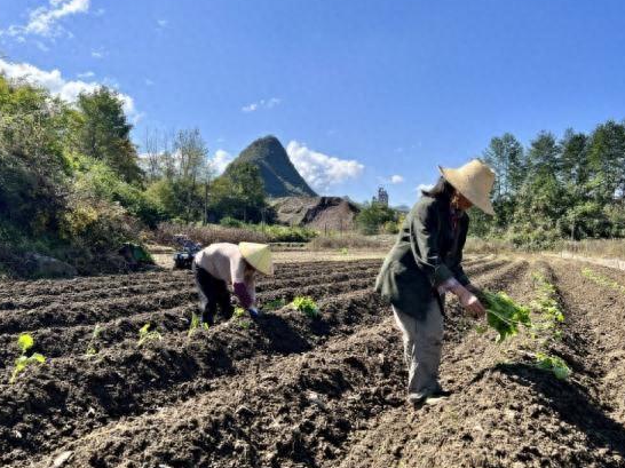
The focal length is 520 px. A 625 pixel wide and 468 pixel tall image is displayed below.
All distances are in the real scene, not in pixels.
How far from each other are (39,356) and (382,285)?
3.04 meters

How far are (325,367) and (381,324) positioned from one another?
2.63 meters

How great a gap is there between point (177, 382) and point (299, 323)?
88.6 inches

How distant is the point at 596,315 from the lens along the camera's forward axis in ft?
29.0

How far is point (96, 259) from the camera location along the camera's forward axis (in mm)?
15108

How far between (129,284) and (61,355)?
5.73m

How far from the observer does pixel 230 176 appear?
54770 millimetres

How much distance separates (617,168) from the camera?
146 feet

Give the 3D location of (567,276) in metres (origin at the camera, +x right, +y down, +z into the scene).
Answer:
(8.30, 1.38, 16.77)

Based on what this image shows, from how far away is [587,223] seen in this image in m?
39.8

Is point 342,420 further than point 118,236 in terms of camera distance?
No

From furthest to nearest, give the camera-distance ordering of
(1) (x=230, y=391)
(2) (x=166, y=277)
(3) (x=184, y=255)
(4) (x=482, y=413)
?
(3) (x=184, y=255), (2) (x=166, y=277), (1) (x=230, y=391), (4) (x=482, y=413)

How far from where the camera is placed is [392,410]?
4.30 m

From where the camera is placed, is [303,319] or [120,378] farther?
[303,319]

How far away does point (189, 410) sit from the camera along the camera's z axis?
391 centimetres

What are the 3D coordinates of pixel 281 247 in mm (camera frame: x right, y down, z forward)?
(-2082, 918, 34646)

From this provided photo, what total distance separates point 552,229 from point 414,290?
41863 mm

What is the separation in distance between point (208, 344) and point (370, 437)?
7.37 feet

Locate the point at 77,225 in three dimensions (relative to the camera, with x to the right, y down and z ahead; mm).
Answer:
(-6710, -225, 15054)

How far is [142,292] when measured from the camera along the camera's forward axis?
406 inches

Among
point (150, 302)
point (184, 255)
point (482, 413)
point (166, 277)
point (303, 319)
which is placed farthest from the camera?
point (184, 255)

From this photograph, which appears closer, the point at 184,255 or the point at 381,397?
the point at 381,397

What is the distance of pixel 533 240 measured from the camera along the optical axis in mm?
41018
